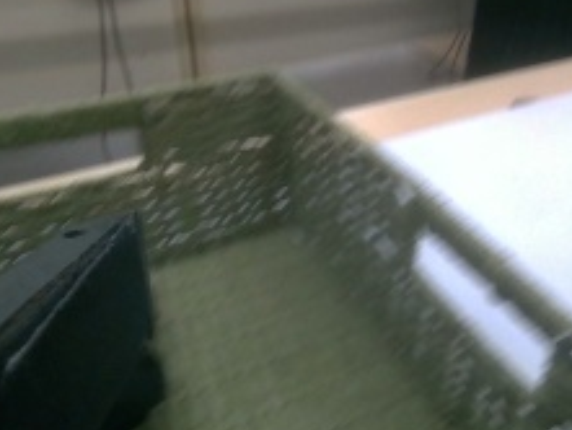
Question: Taking depth into account, what's the distance between the spot at pixel [384, 255] and the spot at pixel [71, 363]? Reply in plain English.
Answer: ~22.1 centimeters

Question: The spot at pixel [71, 363] is how far from the camera? Reply in plain English.
Answer: It's 7.5 centimeters away.

Question: The spot at pixel [368, 177] or the spot at pixel [159, 156]: which one is nearer the camera? Reply in plain English.
Answer: the spot at pixel [368, 177]

